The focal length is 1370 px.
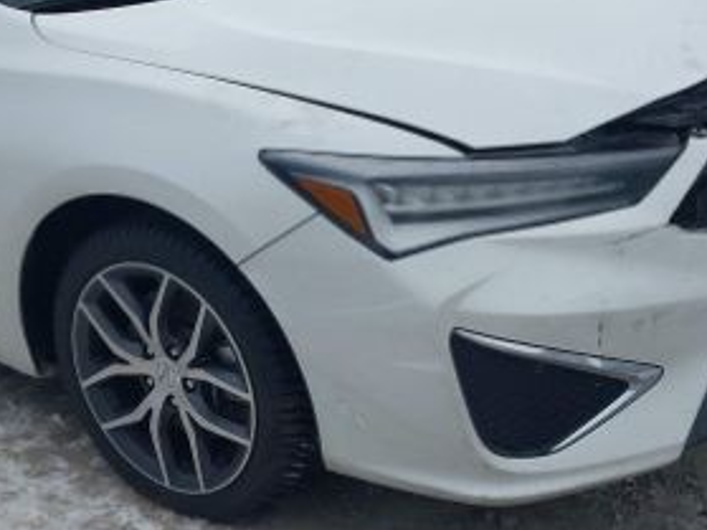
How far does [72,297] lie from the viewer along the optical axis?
3170 millimetres

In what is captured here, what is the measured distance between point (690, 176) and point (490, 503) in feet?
2.45

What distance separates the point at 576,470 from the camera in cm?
275

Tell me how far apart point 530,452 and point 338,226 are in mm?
578

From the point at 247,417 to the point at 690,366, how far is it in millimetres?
931

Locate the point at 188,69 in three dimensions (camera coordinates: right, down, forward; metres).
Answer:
(-0.35, -0.42, 2.91)

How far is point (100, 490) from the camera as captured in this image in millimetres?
3366

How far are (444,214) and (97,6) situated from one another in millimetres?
1107

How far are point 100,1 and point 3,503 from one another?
4.11 ft

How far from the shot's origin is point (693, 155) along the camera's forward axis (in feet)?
9.02

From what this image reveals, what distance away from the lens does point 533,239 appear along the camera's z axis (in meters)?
2.62

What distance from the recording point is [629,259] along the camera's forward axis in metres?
2.68

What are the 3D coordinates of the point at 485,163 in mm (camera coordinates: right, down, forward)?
(248, -194, 2641)

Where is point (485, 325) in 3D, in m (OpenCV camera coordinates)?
(0.24, 0.11, 2.62)

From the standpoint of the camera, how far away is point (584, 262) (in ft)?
8.67

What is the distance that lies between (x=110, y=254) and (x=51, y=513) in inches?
27.2

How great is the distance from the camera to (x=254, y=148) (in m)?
2.74

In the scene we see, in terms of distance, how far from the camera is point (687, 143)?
276 cm
